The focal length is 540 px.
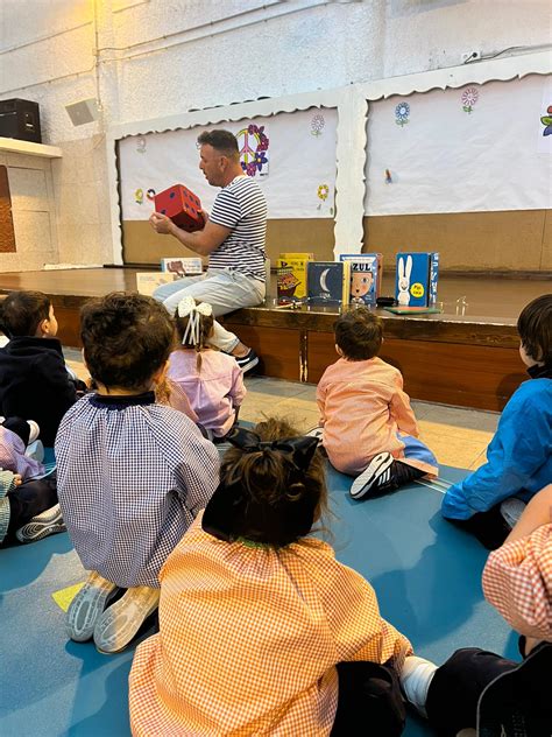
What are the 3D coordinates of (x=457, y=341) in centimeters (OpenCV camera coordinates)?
(82, -12, 244)

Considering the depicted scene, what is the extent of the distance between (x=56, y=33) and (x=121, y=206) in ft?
7.94

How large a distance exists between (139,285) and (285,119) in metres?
3.10

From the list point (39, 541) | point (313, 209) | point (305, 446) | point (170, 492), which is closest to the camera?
point (305, 446)

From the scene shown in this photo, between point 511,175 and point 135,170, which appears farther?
point 135,170

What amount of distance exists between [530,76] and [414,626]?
4757mm

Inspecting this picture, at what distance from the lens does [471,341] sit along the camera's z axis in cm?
241

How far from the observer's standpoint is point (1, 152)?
286 inches

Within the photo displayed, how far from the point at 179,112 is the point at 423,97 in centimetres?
299

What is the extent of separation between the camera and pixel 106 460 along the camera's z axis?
1.03 m

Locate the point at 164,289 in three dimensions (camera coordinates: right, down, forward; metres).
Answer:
(-0.67, -0.47, 3.27)

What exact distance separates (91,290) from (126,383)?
3392 mm

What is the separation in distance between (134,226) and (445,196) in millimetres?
4038

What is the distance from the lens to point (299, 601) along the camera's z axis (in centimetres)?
70

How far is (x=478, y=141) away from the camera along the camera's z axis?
4742mm

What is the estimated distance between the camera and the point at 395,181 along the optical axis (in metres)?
5.20

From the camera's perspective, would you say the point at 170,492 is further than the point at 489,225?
No

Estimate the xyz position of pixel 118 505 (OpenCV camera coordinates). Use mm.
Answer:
(-302, 262, 1035)

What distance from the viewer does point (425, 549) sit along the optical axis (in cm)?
140

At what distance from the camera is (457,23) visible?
15.4ft

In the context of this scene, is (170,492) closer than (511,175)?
Yes

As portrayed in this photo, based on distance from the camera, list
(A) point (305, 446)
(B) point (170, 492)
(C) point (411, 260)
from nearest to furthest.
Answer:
(A) point (305, 446), (B) point (170, 492), (C) point (411, 260)

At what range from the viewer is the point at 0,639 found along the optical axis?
1.11m
